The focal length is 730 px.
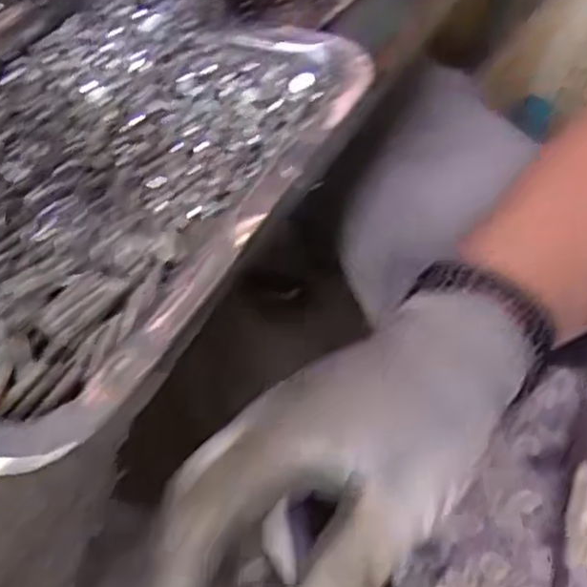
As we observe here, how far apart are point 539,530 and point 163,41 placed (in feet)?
0.914

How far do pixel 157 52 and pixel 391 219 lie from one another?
9.20 inches

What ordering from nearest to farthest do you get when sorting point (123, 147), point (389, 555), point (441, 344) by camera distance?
point (389, 555) < point (441, 344) < point (123, 147)

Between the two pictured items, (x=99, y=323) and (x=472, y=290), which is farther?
(x=472, y=290)

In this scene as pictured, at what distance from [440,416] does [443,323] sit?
1.62 inches

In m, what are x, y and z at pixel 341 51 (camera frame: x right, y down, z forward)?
(0.024, -0.122, 0.358)

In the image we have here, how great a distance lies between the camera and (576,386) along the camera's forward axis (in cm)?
34.9

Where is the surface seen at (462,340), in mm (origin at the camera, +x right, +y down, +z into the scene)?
(63, 16, 290)

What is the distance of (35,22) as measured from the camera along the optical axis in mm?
361

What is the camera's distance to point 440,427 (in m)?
0.270

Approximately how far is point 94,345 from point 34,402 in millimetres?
29

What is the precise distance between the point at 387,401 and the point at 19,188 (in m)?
0.161

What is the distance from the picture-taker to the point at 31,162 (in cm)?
28.8

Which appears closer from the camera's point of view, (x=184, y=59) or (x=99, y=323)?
(x=99, y=323)

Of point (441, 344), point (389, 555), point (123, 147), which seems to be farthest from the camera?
point (123, 147)

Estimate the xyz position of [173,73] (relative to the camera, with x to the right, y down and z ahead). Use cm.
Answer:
(-6.0, -11.1, 35.3)

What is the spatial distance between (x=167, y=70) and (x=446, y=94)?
23.9 cm

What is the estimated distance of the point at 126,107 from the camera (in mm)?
338

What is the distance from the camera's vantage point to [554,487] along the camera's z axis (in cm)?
32.6

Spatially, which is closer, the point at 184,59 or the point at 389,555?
the point at 389,555

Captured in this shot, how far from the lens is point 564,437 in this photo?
347 mm

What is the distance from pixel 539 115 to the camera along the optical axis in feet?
3.771

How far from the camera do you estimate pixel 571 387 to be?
0.349 metres
